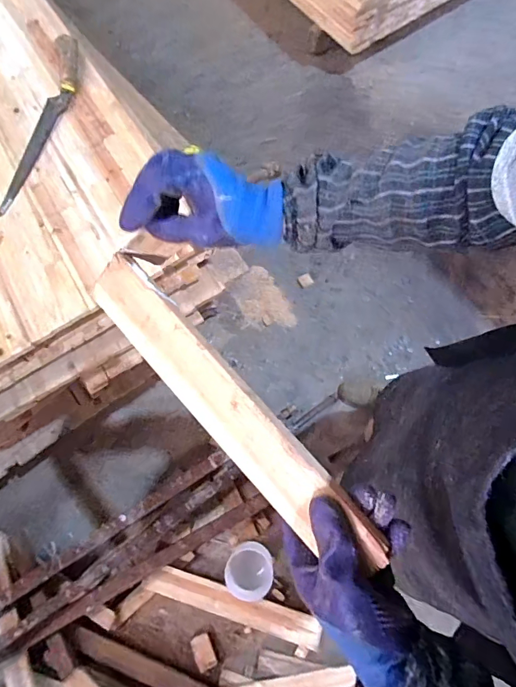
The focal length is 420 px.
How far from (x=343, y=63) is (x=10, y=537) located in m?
1.958

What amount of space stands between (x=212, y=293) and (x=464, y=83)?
1441 millimetres

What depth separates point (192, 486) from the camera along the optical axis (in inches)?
45.67

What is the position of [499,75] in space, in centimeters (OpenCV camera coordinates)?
(91.8, -102.6, 154.6)

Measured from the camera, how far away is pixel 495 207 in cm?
32.1

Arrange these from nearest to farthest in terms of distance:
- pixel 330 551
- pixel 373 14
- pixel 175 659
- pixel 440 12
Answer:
pixel 330 551, pixel 175 659, pixel 373 14, pixel 440 12

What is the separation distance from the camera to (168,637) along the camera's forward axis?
3.591ft

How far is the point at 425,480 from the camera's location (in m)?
0.460

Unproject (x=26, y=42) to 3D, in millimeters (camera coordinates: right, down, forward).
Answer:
(-579, -754, 994)

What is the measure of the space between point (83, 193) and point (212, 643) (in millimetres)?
1129

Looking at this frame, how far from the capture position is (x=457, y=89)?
1.554m

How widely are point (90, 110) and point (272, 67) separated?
1077 millimetres

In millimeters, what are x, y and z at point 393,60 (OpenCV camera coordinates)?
(531, -1113, 1579)

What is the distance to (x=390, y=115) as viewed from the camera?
1.537m

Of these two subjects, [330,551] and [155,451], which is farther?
[155,451]

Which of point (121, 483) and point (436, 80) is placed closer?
point (121, 483)

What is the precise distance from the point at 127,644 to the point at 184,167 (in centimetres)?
119.7

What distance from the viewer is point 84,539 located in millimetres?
1123

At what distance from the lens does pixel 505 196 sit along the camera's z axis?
0.996ft

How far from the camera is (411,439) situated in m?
0.564

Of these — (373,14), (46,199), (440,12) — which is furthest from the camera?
(440,12)

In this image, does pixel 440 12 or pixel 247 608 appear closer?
pixel 247 608

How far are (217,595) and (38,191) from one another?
41.72 inches
